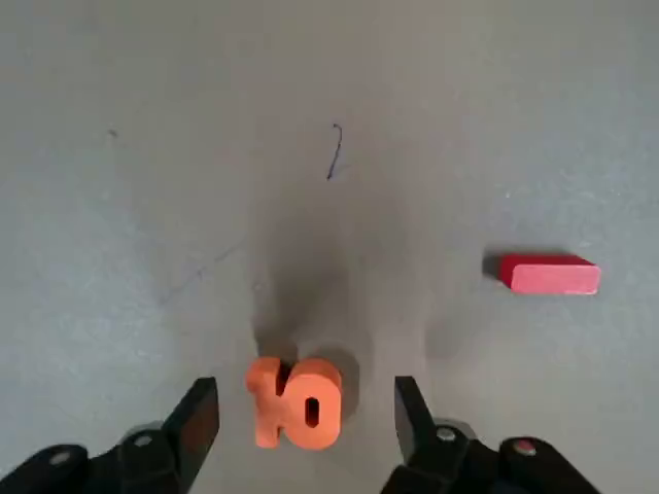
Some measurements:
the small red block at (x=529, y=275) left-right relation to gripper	right
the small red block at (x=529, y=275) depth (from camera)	146 millimetres
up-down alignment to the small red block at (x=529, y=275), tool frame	up: 46 millimetres
